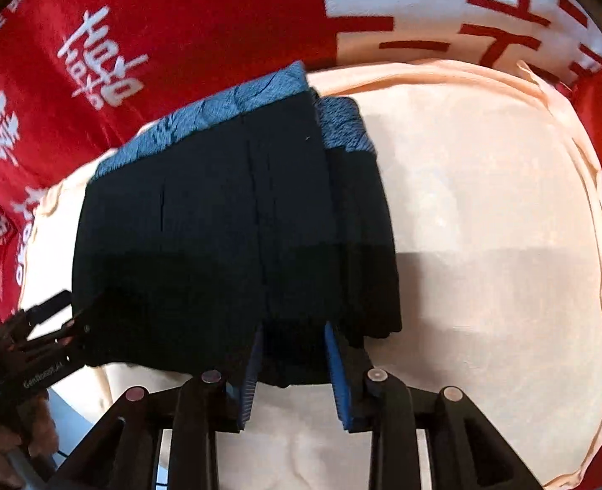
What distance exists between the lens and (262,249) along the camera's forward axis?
133mm

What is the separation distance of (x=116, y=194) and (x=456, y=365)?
0.299 meters

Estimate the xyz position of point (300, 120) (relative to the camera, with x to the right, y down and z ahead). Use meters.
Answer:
(0.000, -0.073, 0.139)

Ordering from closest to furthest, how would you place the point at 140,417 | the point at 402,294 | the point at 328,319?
the point at 140,417 → the point at 328,319 → the point at 402,294

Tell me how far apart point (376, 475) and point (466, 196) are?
0.189m

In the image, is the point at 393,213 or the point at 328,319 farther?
the point at 393,213

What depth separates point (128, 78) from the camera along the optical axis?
19.4 cm

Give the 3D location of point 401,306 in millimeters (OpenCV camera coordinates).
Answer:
(69, 41, 162)

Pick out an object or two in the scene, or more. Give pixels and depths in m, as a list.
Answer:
- pants (224, 237): 0.141 m
- peach cloth (487, 227): 0.155 m

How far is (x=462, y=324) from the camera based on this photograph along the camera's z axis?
147 millimetres

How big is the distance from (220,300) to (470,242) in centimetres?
17.2

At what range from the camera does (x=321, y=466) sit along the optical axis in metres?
0.148

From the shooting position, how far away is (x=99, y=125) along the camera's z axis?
26.3cm

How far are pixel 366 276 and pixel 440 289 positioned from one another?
7.0 centimetres

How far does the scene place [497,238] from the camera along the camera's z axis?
0.494 ft

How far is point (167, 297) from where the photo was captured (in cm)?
15.0

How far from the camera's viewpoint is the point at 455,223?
0.163 metres

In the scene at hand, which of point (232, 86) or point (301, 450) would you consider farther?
point (232, 86)
